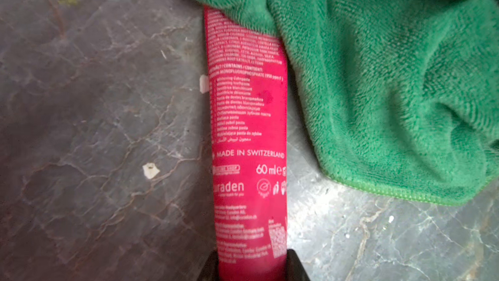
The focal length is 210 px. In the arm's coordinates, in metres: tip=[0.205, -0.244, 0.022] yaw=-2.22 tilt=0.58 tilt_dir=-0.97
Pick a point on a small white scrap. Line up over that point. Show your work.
Small white scrap: pixel (151, 171)
Where the gripper would land: (253, 261)
Error right in the image ≈ -0.048 m
Error up in the image ≈ 0.038 m
Image right, in the arm's axes = (cos(yaw), sin(yaw)) = (cos(-2.22), sin(-2.22)) = (-0.605, -0.797)
Image up, in the arm's axes = (-sin(yaw), cos(yaw)) = (0.797, -0.605)
Move = error right × image right + error up × image up = -0.048 × (-0.605, -0.797) + 0.038 × (0.797, -0.605) = (0.059, 0.015) m
Goal = tip + move = (0.205, -0.244) + (0.059, 0.015) = (0.264, -0.229) m
Length of the move = √(0.059² + 0.015²) = 0.061 m
Already lined up (within 0.02 m)? 0.061 ≥ 0.02, so no
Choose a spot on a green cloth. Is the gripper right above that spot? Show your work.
Green cloth: pixel (427, 75)
Where the gripper would land: (253, 261)
Error right in the image ≈ 0.079 m
Error up in the image ≈ 0.078 m
Image right, in the arm's axes = (cos(yaw), sin(yaw)) = (cos(-2.22), sin(-2.22)) = (-0.605, -0.797)
Image up, in the arm's axes = (-sin(yaw), cos(yaw)) = (0.797, -0.605)
Move = error right × image right + error up × image up = 0.079 × (-0.605, -0.797) + 0.078 × (0.797, -0.605) = (0.014, -0.110) m
Goal = tip + move = (0.205, -0.244) + (0.014, -0.110) = (0.219, -0.354) m
Length of the move = √(0.014² + (-0.110)²) = 0.111 m
Lined up (within 0.02 m)? 0.111 ≥ 0.02, so no
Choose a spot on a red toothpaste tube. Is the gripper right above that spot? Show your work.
Red toothpaste tube: pixel (245, 54)
Where the gripper would land: (253, 261)
Error right in the image ≈ -0.005 m
Error up in the image ≈ 0.086 m
Image right, in the arm's axes = (cos(yaw), sin(yaw)) = (cos(-2.22), sin(-2.22)) = (-0.605, -0.797)
Image up, in the arm's axes = (-sin(yaw), cos(yaw)) = (0.797, -0.605)
Move = error right × image right + error up × image up = -0.005 × (-0.605, -0.797) + 0.086 × (0.797, -0.605) = (0.072, -0.048) m
Goal = tip + move = (0.205, -0.244) + (0.072, -0.048) = (0.277, -0.292) m
Length of the move = √(0.072² + (-0.048)²) = 0.087 m
Lined up (within 0.02 m)? 0.087 ≥ 0.02, so no
